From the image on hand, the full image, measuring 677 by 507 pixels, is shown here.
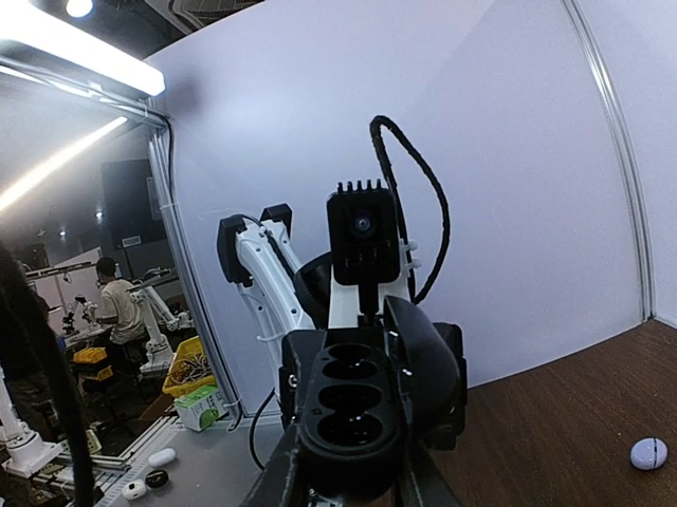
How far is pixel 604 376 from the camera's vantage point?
49.7 cm

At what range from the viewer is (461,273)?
69.1 centimetres

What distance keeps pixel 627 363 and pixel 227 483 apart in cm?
76.0

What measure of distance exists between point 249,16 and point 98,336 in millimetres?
3337

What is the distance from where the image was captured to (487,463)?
427 millimetres

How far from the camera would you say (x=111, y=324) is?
292.8 cm

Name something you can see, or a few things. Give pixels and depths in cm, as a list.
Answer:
- case (354, 407): 8.4 cm

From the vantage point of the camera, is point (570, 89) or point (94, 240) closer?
point (570, 89)

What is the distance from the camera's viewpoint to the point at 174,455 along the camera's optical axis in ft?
2.03

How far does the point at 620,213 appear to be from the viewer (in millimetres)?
638

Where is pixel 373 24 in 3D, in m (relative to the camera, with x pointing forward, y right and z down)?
(0.651, 0.064, -0.477)

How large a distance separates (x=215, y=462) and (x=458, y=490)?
47.1 centimetres

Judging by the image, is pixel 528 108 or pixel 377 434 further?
pixel 528 108

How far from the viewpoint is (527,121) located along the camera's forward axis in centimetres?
64.3

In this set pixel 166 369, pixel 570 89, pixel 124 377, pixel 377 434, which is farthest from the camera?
pixel 124 377

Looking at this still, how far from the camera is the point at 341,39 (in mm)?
662

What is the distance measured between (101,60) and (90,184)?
12.153 ft

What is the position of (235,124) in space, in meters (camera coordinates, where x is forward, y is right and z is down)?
(0.703, -0.229, -0.269)
